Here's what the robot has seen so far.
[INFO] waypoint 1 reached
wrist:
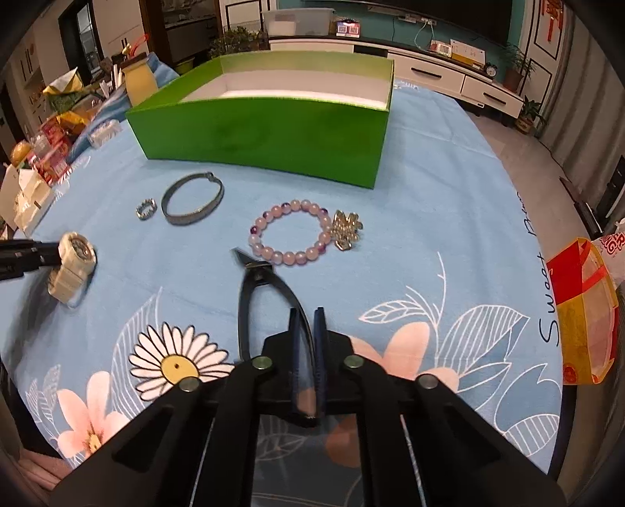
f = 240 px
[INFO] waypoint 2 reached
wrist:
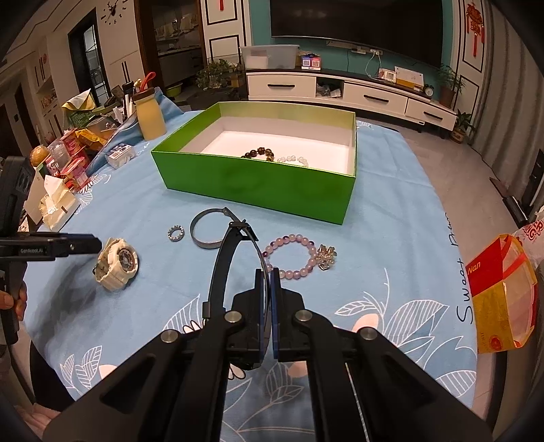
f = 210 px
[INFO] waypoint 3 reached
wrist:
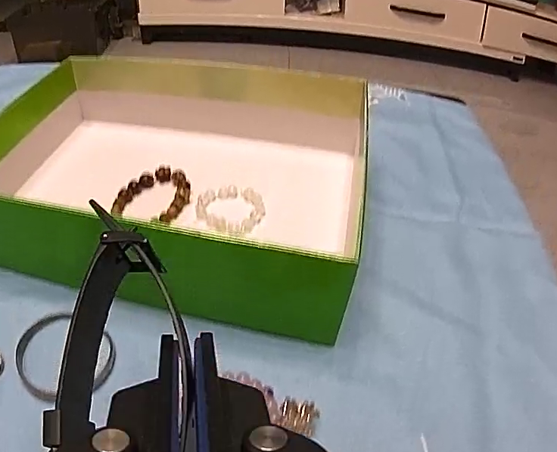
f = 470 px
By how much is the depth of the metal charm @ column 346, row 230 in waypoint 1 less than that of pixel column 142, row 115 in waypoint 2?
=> 0.262 metres.
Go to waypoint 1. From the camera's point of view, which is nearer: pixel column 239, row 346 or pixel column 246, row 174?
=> Pixel column 239, row 346.
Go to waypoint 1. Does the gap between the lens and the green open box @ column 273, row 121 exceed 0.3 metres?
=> No.
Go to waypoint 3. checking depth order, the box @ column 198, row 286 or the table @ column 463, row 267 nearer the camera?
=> The box.
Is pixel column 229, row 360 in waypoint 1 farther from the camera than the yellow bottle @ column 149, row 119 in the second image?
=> No.
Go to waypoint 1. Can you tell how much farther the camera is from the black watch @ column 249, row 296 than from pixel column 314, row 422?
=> 0.041 metres.
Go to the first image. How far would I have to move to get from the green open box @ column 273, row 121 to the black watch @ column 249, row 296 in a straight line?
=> 0.127 metres.
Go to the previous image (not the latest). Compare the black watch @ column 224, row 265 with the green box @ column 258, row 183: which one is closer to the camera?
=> The black watch.
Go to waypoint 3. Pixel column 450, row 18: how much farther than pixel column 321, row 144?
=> 1.283 metres.
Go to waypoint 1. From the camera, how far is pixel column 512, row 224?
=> 0.172 metres.
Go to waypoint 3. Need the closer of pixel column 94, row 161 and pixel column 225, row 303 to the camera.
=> Pixel column 225, row 303.
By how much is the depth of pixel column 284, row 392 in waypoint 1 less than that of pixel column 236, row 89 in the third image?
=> 0.320 metres.
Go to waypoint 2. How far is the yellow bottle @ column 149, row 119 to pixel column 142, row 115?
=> 0.023 metres.
